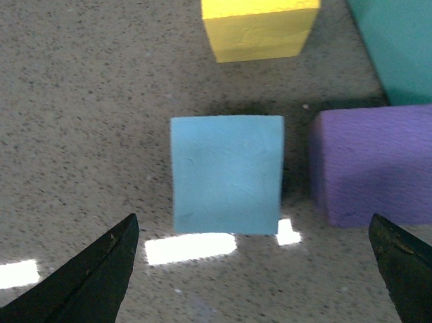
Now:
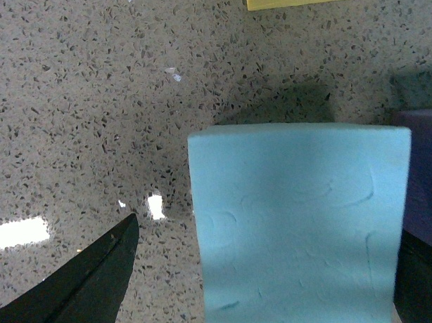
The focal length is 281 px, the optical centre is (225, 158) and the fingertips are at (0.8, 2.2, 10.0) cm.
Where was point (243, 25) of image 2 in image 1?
[214, 71]
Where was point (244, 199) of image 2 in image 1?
[198, 151]
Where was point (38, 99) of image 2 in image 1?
[83, 111]
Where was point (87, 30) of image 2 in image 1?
[119, 71]
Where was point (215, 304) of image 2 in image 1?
[180, 213]
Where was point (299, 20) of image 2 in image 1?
[248, 69]
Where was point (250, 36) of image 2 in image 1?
[218, 77]
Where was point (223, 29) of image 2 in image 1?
[202, 72]
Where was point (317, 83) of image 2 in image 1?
[259, 106]
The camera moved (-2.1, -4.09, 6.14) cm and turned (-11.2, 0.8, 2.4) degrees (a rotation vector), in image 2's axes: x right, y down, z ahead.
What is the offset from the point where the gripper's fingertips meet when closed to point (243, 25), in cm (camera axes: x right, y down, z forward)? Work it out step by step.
Same point in image 1: (214, 71)
Lens distortion: small
Corrected for the turn = (214, 71) rotated by (11.2, -0.8, -2.4) degrees = (204, 7)
Shift in x = 204 - 243 = -39 px
Pixels from centre = 204 - 225 = -21 px
Depth = (focal length * move right - pixels from centre * move ahead) / shift = (281 * (-2.1) - (-21) * 6.14) / (-39) = (-590.1 - (-128.94)) / (-39) = -461.16 / (-39) = 11.8 cm
Right of the camera = (x - centre x) * depth / focal length = (243 - 225) * 11.8 / 281 = 0.8 cm
Down from the camera = (y - centre y) * depth / focal length = (25 - 158) * 11.8 / 281 = -5.6 cm
Offset = (right, down, depth) - fingertips = (0.8, -5.6, 11.8) - (0.8, 2.2, 10.0) = (0.0, -7.8, 1.8) cm
If I closed now, would that point be between the fingertips? no
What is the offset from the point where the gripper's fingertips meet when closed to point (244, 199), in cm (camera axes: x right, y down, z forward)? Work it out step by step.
Same point in image 1: (198, 151)
Lens distortion: small
Corrected for the turn = (198, 151) rotated by (11.2, -0.8, -2.4) degrees = (192, 96)
Shift in y = 96 - 199 = -103 px
Pixels from centre = 96 - 158 = -62 px
Depth = (focal length * move down - pixels from centre * move ahead) / shift = (281 * (-4.09) - (-62) * 6.14) / (-103) = (-1149.29 - (-380.68)) / (-103) = -768.61 / (-103) = 7.5 cm
Right of the camera = (x - centre x) * depth / focal length = (244 - 225) * 7.5 / 281 = 0.5 cm
Down from the camera = (y - centre y) * depth / focal length = (199 - 158) * 7.5 / 281 = 1.1 cm
Offset = (right, down, depth) - fingertips = (0.5, 1.1, 7.5) - (0.8, 2.2, 10.0) = (-0.3, -1.1, -2.5) cm
If I closed now, would that point be between the fingertips? no
